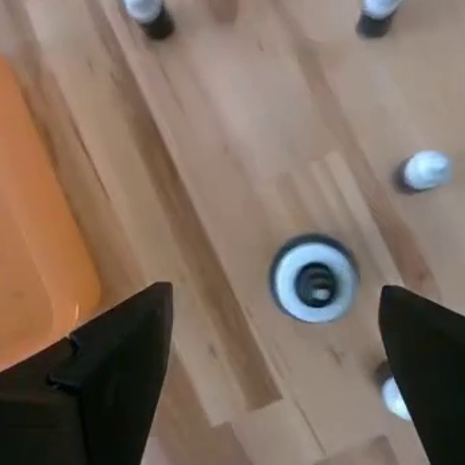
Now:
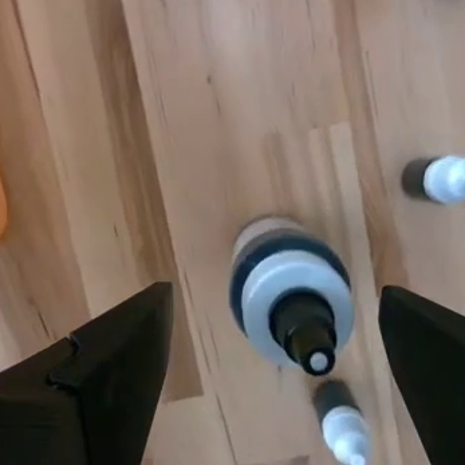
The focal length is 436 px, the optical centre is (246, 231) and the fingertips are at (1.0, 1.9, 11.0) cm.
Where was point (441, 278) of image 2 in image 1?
[451, 251]
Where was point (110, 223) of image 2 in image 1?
[177, 274]
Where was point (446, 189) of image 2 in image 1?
[422, 178]
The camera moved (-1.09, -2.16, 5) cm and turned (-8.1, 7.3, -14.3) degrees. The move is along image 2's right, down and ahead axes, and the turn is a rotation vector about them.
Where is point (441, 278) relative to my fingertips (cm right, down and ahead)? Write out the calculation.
Same point in image 1: (451, 251)
Lens distortion: small
With the camera's turn undone = (451, 251) rotated by (8.1, -7.3, 14.3) degrees = (383, 231)
Parallax in x = 383 − 441 = -58 px
Pixels from centre = 383 − 246 = 137 px
Depth = (focal length × move right − pixels from centre × move ahead) ÷ parallax = (436 × (-1.09) − 137 × 5) ÷ (-58) = (-475.24 − 685) ÷ (-58) = -1160.24 ÷ (-58) = 20.0 cm
Right of the camera = (x − centre x) × depth ÷ focal length = (441 − 246) × 20.0 ÷ 436 = 8.9 cm
Down from the camera = (y − centre y) × depth ÷ focal length = (278 − 231) × 20.0 ÷ 436 = 2.2 cm
From the fingertips = (right, down, depth) − fingertips = (8.9, 2.2, 20.0) − (1.0, 1.9, 11.0) = (7.9, 0.3, 9.0) cm
If I closed now, would that point be between the fingertips? no
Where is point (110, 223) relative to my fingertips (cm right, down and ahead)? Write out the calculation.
Same point in image 1: (177, 274)
Lens distortion: small
With the camera's turn undone = (177, 274) rotated by (8.1, -7.3, 14.3) degrees = (118, 187)
Parallax in y = 187 − 223 = -36 px
Pixels from centre = 187 − 231 = -44 px
Depth = (focal length × move down − pixels from centre × move ahead) ÷ parallax = (436 × (-2.16) − (-44) × 5) ÷ (-36) = (-941.76 − (-220)) ÷ (-36) = -721.76 ÷ (-36) = 20.0 cm
Right of the camera = (x − centre x) × depth ÷ focal length = (110 − 246) × 20.0 ÷ 436 = -6.2 cm
Down from the camera = (y − centre y) × depth ÷ focal length = (223 − 231) × 20.0 ÷ 436 = -0.4 cm
From the fingertips = (right, down, depth) − fingertips = (-6.2, -0.4, 20.0) − (1.0, 1.9, 11.0) = (-7.2, -2.3, 9.0) cm
If I closed now, would that point be between the fingertips? no
